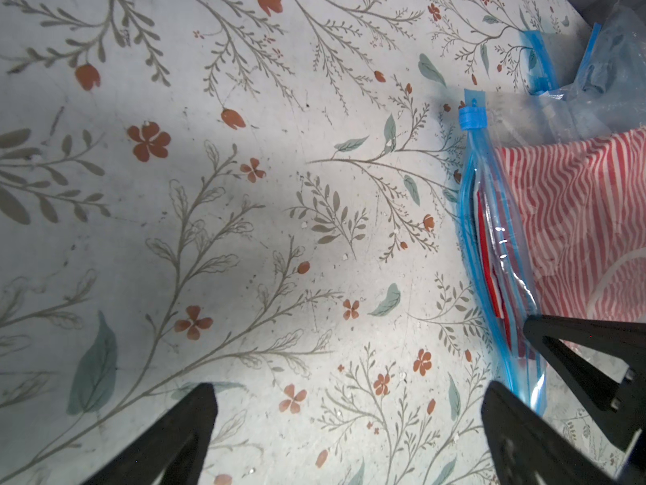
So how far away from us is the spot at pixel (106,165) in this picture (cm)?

12.3cm

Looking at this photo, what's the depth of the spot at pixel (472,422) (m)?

0.197m

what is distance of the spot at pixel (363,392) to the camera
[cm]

16.2cm

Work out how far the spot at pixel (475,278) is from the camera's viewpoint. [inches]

8.1in

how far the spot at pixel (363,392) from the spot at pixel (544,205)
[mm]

213mm

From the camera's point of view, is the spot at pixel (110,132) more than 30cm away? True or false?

False

